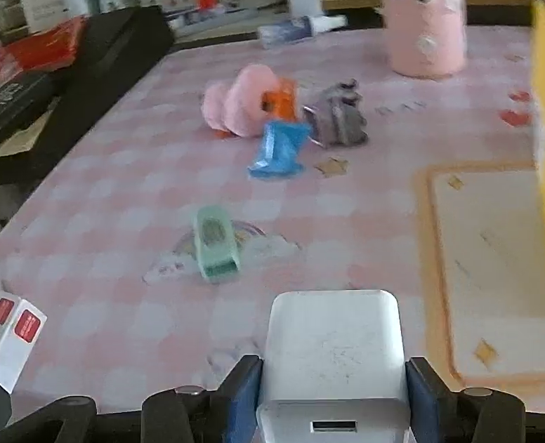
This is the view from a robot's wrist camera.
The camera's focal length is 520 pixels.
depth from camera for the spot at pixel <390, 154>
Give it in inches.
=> 16.7
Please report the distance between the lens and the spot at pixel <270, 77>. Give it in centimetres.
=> 47.0
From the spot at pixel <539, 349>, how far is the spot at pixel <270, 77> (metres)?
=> 0.332
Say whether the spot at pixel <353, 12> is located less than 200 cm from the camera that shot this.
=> Yes.
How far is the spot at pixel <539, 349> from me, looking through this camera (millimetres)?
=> 246
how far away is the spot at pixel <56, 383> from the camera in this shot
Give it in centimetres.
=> 29.6
